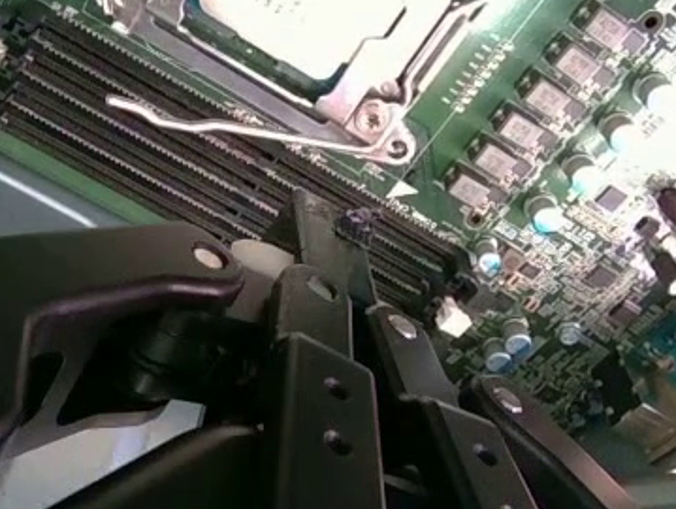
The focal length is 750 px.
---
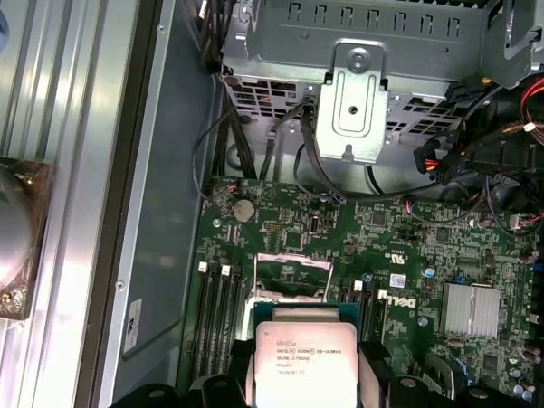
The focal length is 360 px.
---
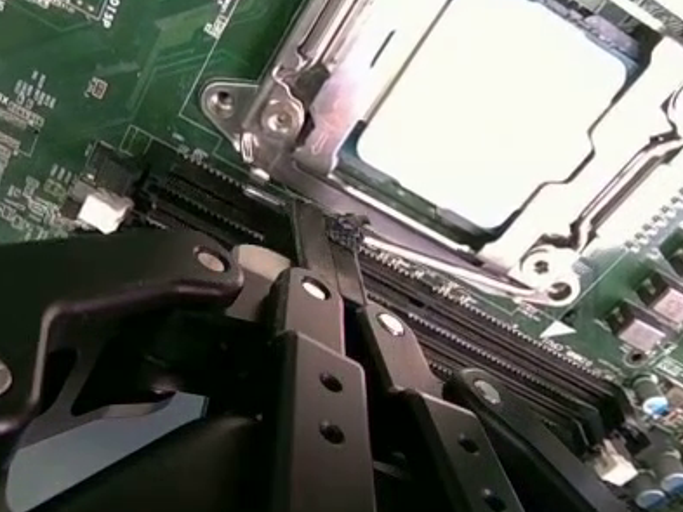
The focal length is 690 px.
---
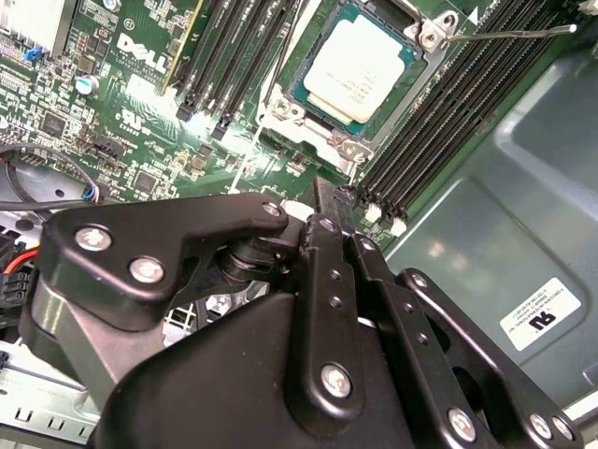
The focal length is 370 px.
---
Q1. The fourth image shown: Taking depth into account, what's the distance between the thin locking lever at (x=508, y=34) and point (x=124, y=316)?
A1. 17.2 cm

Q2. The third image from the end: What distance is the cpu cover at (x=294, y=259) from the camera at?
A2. 31.7 cm

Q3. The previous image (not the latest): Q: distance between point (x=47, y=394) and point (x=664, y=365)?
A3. 16.2 cm

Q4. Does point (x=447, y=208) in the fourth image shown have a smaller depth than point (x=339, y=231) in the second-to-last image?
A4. No

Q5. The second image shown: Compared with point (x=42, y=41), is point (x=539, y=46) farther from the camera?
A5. No

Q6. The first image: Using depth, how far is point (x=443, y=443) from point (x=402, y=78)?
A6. 12.1 cm

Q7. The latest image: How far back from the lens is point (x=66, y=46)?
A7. 19.1 cm

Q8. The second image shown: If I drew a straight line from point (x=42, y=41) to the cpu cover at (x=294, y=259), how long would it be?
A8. 35.7 cm

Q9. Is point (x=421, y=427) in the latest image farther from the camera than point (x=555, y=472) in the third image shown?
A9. No

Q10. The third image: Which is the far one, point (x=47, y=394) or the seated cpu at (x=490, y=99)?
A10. The seated cpu at (x=490, y=99)

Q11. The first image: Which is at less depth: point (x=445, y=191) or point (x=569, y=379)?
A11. Point (x=445, y=191)

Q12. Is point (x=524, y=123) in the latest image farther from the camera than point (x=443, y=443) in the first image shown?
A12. Yes

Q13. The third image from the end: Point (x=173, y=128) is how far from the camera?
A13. 23.6 cm

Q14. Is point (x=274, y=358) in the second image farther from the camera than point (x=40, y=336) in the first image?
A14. Yes

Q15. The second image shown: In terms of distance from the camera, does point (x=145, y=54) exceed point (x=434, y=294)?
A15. No

